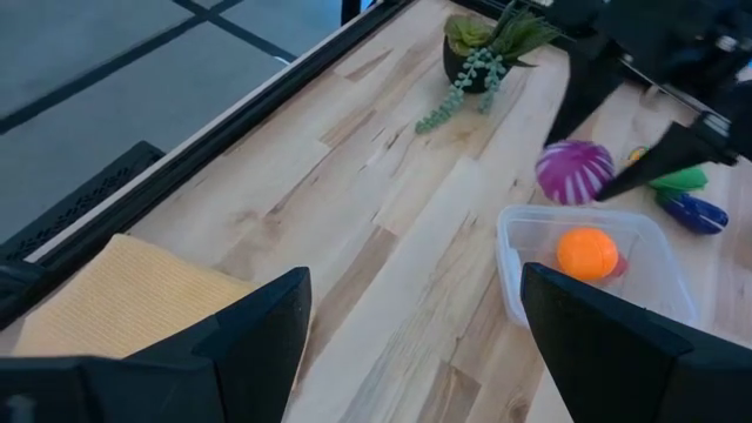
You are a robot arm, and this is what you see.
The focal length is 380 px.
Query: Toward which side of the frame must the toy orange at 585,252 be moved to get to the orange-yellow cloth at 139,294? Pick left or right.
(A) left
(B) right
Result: A
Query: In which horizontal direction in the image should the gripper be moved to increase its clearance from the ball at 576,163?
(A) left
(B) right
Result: A
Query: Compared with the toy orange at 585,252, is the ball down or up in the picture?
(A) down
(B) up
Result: B
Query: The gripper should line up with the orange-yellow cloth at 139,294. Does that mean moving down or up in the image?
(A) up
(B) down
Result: B
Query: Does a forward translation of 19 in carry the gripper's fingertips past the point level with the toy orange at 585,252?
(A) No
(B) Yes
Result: B
